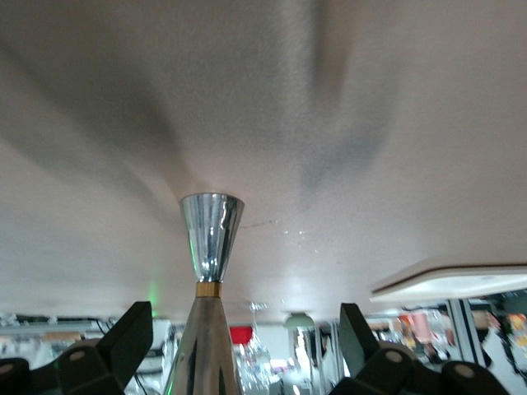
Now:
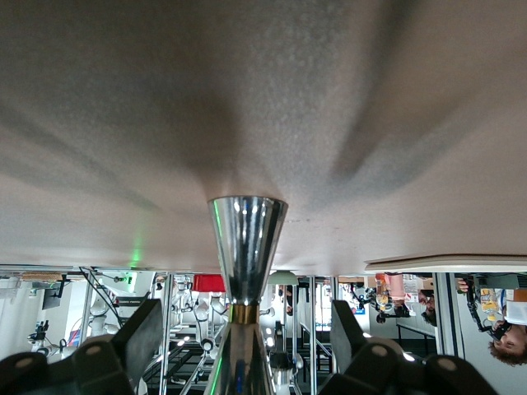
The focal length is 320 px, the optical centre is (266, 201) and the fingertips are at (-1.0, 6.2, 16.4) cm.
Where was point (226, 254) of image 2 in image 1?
[195, 244]
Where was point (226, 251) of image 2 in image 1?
[193, 242]
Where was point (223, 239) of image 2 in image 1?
[191, 235]
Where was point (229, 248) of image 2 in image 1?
[195, 238]
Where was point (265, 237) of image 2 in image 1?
[226, 228]
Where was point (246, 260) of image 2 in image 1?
[208, 245]
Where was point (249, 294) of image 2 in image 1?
[212, 273]
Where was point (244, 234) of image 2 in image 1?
[208, 225]
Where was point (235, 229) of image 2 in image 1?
[198, 221]
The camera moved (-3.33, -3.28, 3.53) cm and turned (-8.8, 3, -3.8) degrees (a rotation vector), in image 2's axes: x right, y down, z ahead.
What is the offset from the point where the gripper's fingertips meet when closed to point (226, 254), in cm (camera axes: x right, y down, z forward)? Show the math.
Same point in image 1: (195, 244)
Lens distortion: small
With the camera's turn undone = (195, 244) rotated by (8.8, -3, 3.8) degrees = (177, 189)
Parallax in y = 189 - 254 = -65 px
Pixels from centre = 189 - 201 = -12 px
Depth = (focal length · move down - pixels from centre · move ahead) / parallax = (320 · (-3.28) - (-12) · 3.53) / (-65) = (-1049.6 - (-42.36)) / (-65) = -1007.24 / (-65) = 15.5 cm
Right of the camera = (x - centre x) · depth / focal length = (226 - 266) · 15.5 / 320 = -1.9 cm
Down from the camera = (y - centre y) · depth / focal length = (254 - 201) · 15.5 / 320 = 2.6 cm
From the fingertips = (right, down, depth) - fingertips = (-1.9, 2.6, 15.5) - (-1.0, 6.2, 16.4) = (-0.9, -3.6, -0.9) cm
Would closing now pinch that exact spot? no
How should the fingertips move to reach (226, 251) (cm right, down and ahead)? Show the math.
Same point in image 1: (193, 242)
Lens distortion: small
With the camera's turn undone = (193, 242) rotated by (8.8, -3, 3.8) degrees = (175, 187)
Parallax in y = 187 - 251 = -64 px
Pixels from centre = 187 - 201 = -14 px
Depth = (focal length · move down - pixels from centre · move ahead) / parallax = (320 · (-3.28) - (-14) · 3.53) / (-64) = (-1049.6 - (-49.42)) / (-64) = -1000.18 / (-64) = 15.6 cm
Right of the camera = (x - centre x) · depth / focal length = (226 - 266) · 15.6 / 320 = -1.9 cm
Down from the camera = (y - centre y) · depth / focal length = (251 - 201) · 15.6 / 320 = 2.4 cm
From the fingertips = (right, down, depth) - fingertips = (-1.9, 2.4, 15.6) - (-1.0, 6.2, 16.4) = (-0.9, -3.8, -0.8) cm
Would closing now pinch that exact spot? no
